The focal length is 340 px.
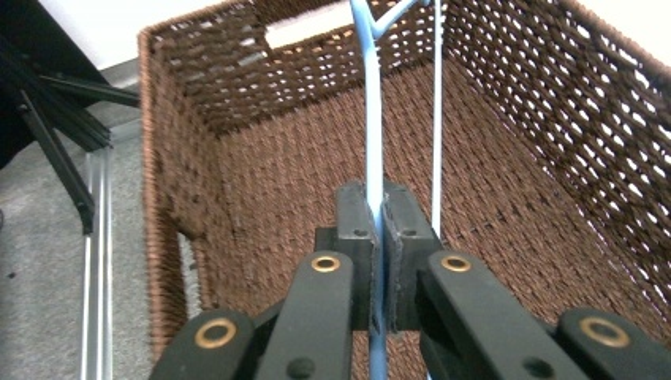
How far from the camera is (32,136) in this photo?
1.093 meters

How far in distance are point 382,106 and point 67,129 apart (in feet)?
3.897

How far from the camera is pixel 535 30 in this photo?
0.233 meters

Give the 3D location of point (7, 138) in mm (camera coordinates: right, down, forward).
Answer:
(-1029, -162, 1069)

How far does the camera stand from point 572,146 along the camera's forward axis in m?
0.241

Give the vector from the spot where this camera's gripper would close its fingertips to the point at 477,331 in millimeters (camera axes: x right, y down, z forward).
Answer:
(13, 15, -60)

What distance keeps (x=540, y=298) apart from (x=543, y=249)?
0.036m

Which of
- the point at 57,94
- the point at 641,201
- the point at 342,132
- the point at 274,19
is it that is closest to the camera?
the point at 641,201

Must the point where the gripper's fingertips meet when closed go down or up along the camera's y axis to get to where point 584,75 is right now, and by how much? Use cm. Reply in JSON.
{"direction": "up", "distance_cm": 7.8}

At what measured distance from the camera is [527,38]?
0.242 m

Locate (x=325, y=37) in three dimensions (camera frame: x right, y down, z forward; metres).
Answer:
(-0.009, -0.133, 0.298)

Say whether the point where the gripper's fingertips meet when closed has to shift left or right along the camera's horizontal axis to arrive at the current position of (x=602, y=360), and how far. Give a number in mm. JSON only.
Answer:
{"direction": "right", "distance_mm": 29}

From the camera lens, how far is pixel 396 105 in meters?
0.328

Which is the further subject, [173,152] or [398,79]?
[398,79]

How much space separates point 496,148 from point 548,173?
0.145 feet

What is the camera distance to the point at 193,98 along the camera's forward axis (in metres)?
0.296

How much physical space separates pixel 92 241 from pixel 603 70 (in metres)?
1.250

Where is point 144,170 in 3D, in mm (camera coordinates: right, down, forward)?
(-101, -11, 181)

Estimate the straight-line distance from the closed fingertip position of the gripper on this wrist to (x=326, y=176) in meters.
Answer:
0.188

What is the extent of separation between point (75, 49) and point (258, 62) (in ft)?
3.321

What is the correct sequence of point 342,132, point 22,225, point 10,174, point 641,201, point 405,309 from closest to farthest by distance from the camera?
point 405,309, point 641,201, point 342,132, point 22,225, point 10,174

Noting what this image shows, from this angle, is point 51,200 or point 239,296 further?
point 51,200

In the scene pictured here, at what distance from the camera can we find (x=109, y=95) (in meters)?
1.094

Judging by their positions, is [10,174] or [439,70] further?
[10,174]

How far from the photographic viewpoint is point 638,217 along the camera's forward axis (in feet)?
0.694

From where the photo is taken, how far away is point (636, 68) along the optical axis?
17.8 cm

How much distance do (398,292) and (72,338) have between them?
1.154 metres
